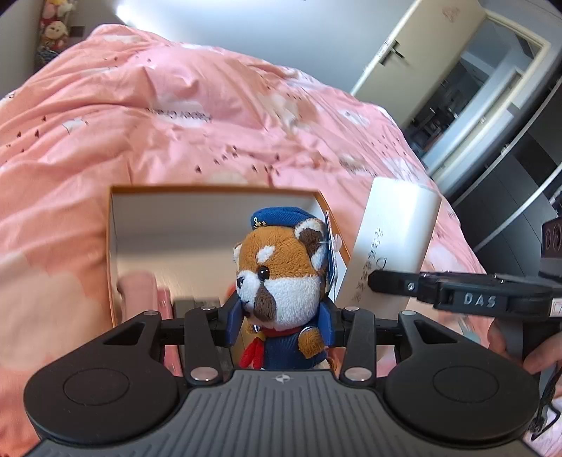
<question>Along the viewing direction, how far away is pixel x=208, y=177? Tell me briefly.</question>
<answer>Somewhere near 41.4 cm.</answer>
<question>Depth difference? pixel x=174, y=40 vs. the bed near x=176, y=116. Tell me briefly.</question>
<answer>Roughly 82.1 cm farther from the camera.</answer>
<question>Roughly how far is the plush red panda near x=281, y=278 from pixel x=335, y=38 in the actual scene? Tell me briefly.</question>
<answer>Close to 214.8 cm.</answer>
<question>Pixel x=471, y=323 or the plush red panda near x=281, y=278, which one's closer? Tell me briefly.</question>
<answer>Closer: the plush red panda near x=281, y=278</answer>
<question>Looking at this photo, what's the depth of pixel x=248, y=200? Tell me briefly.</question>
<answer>35.7 cm or so.</answer>
